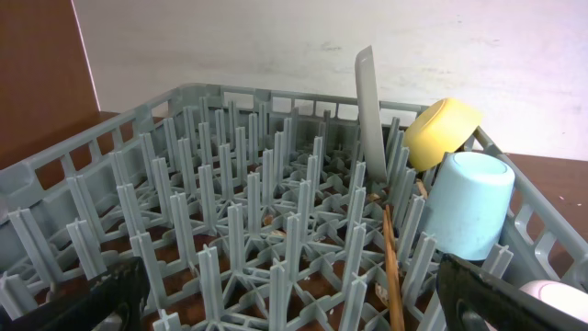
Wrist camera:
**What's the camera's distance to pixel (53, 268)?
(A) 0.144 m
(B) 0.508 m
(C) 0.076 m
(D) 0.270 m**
D

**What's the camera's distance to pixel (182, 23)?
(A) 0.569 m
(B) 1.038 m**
A

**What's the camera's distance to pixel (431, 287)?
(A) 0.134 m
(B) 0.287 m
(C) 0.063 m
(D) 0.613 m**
B

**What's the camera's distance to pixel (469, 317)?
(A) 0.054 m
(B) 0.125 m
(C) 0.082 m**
C

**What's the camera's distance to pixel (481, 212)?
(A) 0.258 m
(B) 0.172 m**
A

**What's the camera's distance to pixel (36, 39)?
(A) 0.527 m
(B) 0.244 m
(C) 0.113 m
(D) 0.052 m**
A

